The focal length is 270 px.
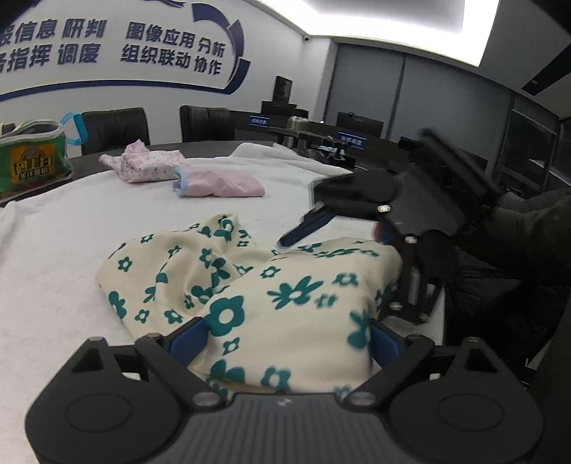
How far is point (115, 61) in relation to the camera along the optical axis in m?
1.595

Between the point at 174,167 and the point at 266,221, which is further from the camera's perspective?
the point at 174,167

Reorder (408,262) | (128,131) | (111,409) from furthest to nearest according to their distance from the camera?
(128,131) → (408,262) → (111,409)

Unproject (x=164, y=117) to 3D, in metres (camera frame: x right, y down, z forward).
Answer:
(-1.350, -1.581, 2.442)

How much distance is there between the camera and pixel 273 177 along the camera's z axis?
0.659 metres

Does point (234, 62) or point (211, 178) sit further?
point (234, 62)

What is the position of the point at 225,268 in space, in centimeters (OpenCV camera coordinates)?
(-4.8, 0.8, 21.2)

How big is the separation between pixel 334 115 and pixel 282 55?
4.597ft

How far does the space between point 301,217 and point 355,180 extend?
214 mm

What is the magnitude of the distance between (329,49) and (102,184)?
4.710 metres

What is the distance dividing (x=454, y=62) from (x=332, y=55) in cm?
210.4

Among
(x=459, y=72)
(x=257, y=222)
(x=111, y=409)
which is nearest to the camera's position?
(x=111, y=409)

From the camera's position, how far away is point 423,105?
10.722 ft

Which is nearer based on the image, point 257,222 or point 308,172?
point 257,222

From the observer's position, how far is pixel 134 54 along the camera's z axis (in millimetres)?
1708

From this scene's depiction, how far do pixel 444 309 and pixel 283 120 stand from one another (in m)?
2.978

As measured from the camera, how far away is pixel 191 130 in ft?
5.153

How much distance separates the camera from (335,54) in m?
3.587

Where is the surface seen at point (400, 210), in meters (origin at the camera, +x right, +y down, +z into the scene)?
(0.108, -0.046, 0.230)

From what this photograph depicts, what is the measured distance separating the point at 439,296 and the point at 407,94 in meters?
4.492

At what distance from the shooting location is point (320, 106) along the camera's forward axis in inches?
160.38

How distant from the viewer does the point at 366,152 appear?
2412 mm

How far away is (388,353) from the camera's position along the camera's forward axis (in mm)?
104
